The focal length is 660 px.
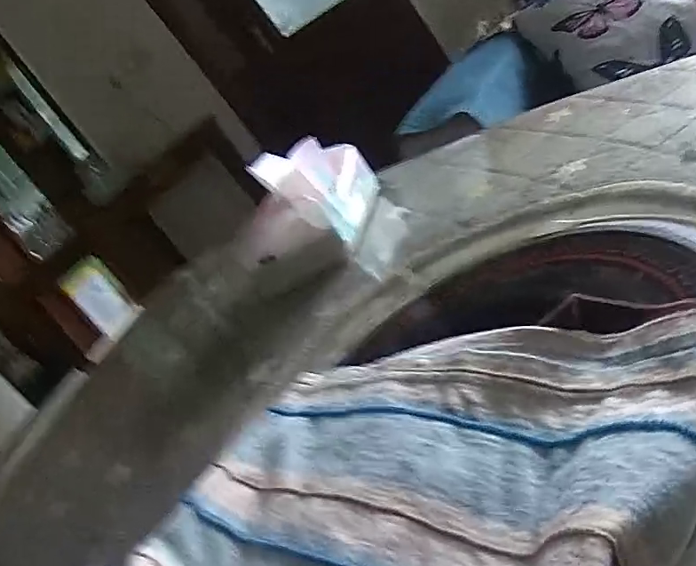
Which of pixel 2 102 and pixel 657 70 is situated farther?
pixel 2 102

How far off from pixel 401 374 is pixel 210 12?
257.9 centimetres

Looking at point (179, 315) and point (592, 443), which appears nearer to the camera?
point (592, 443)

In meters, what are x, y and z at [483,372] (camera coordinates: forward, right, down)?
(0.241, 0.051, 0.033)

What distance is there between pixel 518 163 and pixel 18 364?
4.647 m

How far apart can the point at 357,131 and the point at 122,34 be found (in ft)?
3.515

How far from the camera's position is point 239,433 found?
383 mm

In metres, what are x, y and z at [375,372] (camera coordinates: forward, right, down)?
(0.281, 0.012, 0.038)

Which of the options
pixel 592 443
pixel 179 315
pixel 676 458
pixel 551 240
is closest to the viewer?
pixel 676 458

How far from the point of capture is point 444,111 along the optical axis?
1.311 metres

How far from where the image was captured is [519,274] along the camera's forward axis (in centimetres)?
34.2

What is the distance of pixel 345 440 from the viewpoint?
0.252 m

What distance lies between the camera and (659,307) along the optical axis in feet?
0.819

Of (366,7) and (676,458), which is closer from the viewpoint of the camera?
(676,458)

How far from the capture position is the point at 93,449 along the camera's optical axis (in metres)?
0.535

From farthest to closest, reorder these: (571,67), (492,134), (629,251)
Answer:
(571,67) → (492,134) → (629,251)

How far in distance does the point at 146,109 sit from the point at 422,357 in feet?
8.894

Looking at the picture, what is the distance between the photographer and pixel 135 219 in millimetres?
2996

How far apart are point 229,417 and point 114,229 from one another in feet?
9.478

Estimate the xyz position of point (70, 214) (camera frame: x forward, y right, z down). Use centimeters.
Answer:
(320.4, -142.6, -40.4)

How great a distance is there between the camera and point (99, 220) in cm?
307.6

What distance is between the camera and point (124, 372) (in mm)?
660

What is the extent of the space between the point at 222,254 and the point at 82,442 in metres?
0.300
